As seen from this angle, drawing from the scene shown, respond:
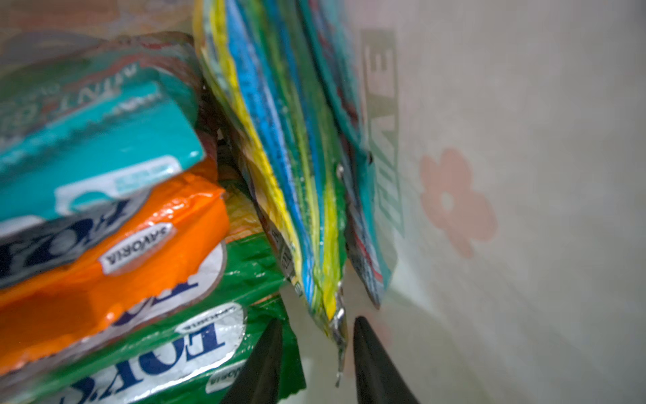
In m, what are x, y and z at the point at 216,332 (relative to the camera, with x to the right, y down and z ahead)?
(-0.051, 0.062, 0.114)

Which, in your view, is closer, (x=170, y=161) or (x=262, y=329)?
(x=170, y=161)

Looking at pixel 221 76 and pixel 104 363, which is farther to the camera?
pixel 104 363

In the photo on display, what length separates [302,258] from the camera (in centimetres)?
8.3

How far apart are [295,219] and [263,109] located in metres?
0.034

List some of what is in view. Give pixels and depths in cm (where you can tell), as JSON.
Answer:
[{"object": "green pouch", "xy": [196, 336], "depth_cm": 11.1}, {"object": "yellow-green pouch", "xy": [297, 196], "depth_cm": 7.6}, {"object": "teal pouch", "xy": [105, 146], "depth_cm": 5.9}, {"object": "orange pouch", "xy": [140, 244]}]

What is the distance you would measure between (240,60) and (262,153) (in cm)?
2.4

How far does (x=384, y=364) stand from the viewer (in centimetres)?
6.8

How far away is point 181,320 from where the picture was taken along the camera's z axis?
0.105 meters

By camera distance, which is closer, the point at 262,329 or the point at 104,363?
the point at 104,363

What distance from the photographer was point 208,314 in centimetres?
11.0

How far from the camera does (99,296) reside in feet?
0.260

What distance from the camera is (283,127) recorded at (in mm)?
69

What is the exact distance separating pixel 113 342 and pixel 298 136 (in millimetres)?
106

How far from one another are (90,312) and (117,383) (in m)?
0.055

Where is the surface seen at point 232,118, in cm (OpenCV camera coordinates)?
(-2.6, -2.4, 6.9)

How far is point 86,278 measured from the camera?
79mm

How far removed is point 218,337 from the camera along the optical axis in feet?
0.374
